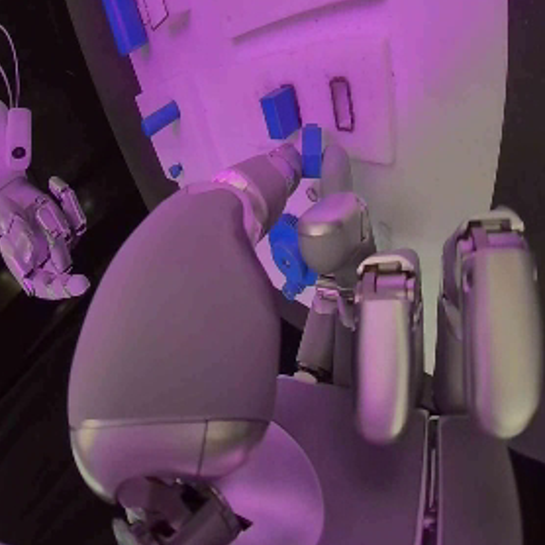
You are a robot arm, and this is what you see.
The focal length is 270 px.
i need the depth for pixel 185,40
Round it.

Roughly 19cm.

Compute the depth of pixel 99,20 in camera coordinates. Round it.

30cm or so.

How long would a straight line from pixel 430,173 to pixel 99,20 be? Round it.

Roughly 50cm in a straight line.

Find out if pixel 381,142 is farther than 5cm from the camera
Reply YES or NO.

YES

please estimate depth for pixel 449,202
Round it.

It's 12cm away.

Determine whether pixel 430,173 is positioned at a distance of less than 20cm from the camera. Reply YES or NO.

YES

